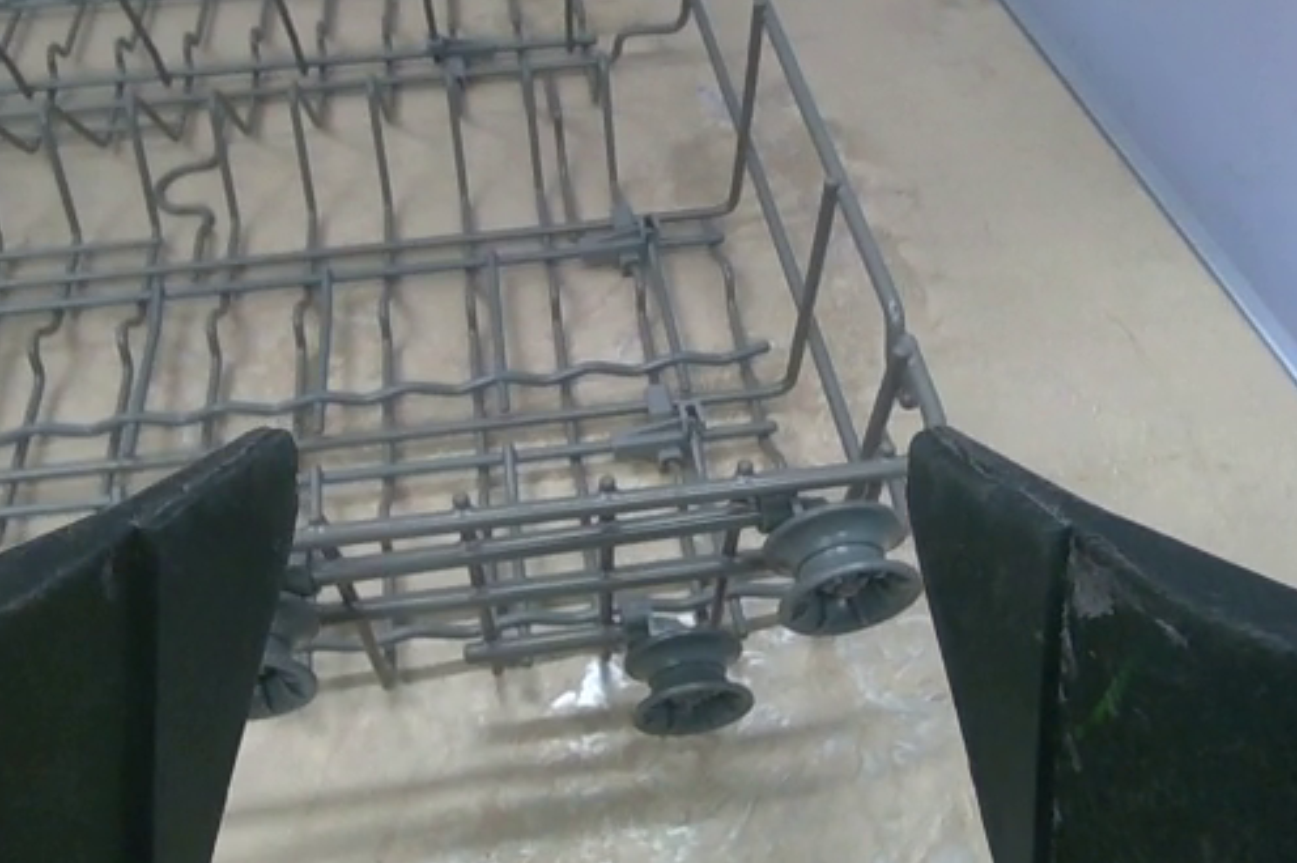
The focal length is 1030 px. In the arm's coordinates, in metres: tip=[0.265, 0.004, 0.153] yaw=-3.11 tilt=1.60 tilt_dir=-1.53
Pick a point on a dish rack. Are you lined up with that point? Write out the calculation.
Dish rack: at (87, 40)
Going straight down, the gripper lands at: (616, 780)
Offset right in the image ~ -0.242 m
Offset up in the image ~ 0.322 m
Image right, in the arm's axes = (cos(yaw), sin(yaw)) = (cos(-3.11), sin(-3.11)) = (-1.000, -0.032)
Image up, in the arm's axes = (-sin(yaw), cos(yaw)) = (0.032, -1.000)
Move = offset right * image right + offset up * image up = -0.242 * (-1.000, -0.032) + 0.322 * (0.032, -1.000) = (0.252, -0.314) m
Target = tip + move = (0.265, 0.004) + (0.252, -0.314) = (0.517, -0.310) m
Length of the move = sqrt(0.252**2 + (-0.314)**2) = 0.403 m
Lined up (within 0.02 m)? 0.403 >= 0.02, so no
